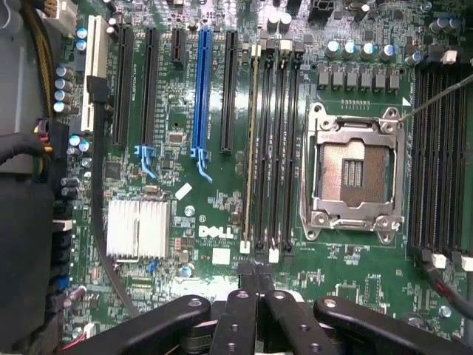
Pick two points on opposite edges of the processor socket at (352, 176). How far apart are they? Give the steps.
Physical size ≈ 8.2 cm
Edge pixels: (350, 228), (356, 117)
Size in pixels = √((356 - 350)² + (228 - 117)²) = 111 px
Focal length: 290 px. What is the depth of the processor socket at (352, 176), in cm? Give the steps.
Depth = focal length × physical size / size in pixels = 290 × 8.2 / 111 = 21.4 cm
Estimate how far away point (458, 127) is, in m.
0.214
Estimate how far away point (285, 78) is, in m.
0.218
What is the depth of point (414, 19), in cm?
21.9
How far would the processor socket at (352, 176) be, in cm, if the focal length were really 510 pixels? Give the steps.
Depth = focal length × physical size / size in pixels = 510 × 8.2 / 111 = 37.7 cm
